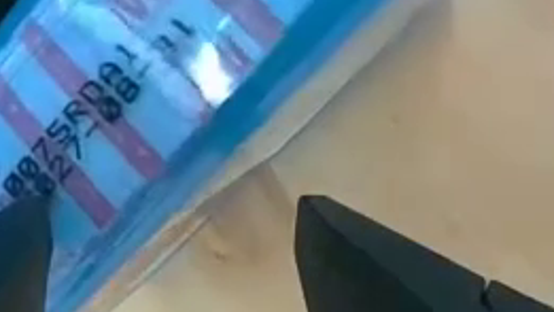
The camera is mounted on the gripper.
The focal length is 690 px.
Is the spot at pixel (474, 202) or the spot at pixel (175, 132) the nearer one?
the spot at pixel (175, 132)
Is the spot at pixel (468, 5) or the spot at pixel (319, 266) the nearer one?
the spot at pixel (319, 266)
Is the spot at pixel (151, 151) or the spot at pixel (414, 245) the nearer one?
the spot at pixel (414, 245)
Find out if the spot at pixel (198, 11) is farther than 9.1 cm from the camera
yes
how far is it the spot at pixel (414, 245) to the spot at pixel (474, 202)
12.5 cm
